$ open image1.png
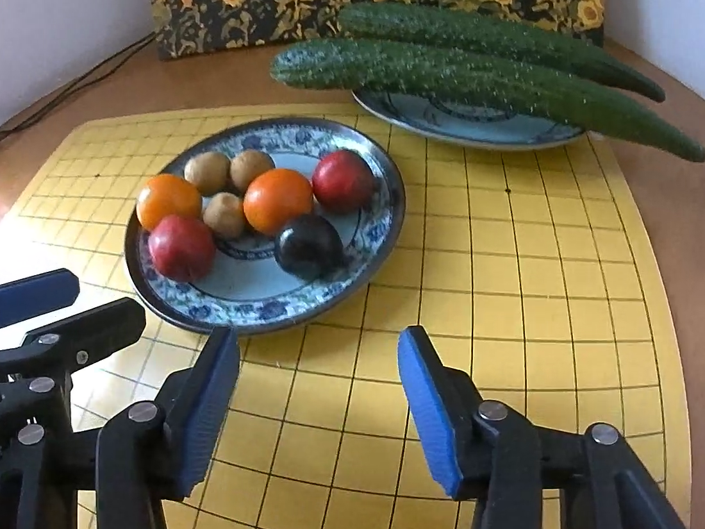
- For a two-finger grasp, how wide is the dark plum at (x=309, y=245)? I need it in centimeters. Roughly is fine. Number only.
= 3
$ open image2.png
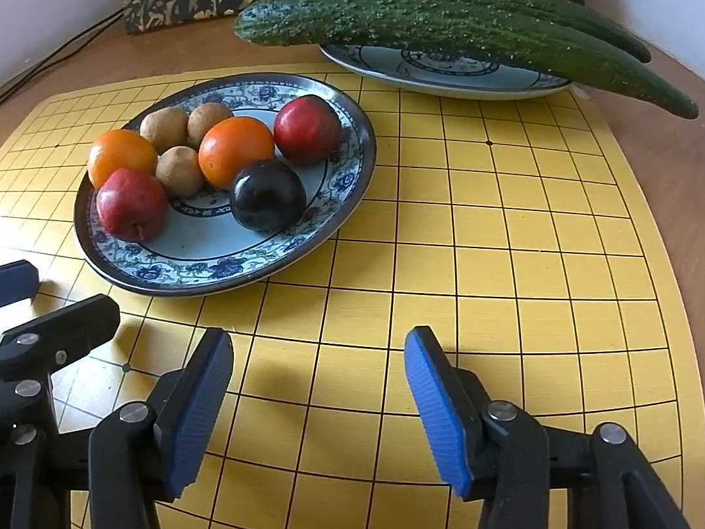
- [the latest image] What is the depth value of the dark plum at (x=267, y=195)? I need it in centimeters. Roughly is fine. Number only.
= 14
